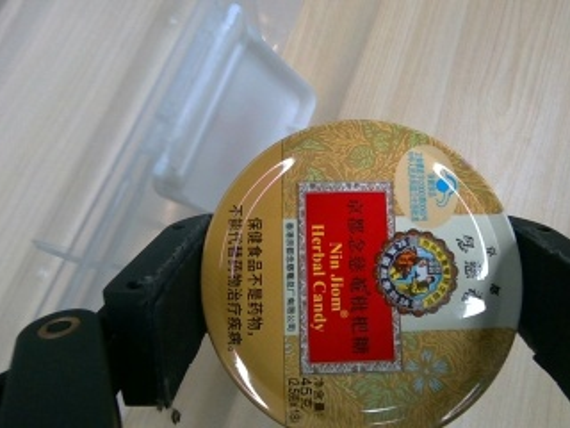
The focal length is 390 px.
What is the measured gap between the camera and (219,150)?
8.79 inches

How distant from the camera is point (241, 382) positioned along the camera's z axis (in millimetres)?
78

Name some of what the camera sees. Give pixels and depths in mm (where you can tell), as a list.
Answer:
- clear plastic organizer (212,125)
- round gold candy tin (362,275): 78 mm

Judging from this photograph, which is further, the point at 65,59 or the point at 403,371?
the point at 65,59

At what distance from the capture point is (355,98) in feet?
0.745

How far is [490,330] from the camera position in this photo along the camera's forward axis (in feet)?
0.246

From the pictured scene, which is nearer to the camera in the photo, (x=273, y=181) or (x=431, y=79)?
(x=273, y=181)

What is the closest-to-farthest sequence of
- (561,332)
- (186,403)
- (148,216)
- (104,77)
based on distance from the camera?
(561,332), (186,403), (148,216), (104,77)

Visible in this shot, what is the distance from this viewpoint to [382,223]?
0.259 ft

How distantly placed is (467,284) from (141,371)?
6.4cm

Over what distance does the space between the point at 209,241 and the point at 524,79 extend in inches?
9.21

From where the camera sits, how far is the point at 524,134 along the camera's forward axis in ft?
0.711

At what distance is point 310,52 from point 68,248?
17.6cm

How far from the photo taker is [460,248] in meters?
0.077

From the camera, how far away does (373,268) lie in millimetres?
78

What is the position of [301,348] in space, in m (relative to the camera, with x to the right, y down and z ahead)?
(0.004, 0.027, 0.077)

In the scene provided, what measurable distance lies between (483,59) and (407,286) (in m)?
0.213

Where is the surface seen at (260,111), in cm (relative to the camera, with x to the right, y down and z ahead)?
(-1.3, -6.0, 22.8)
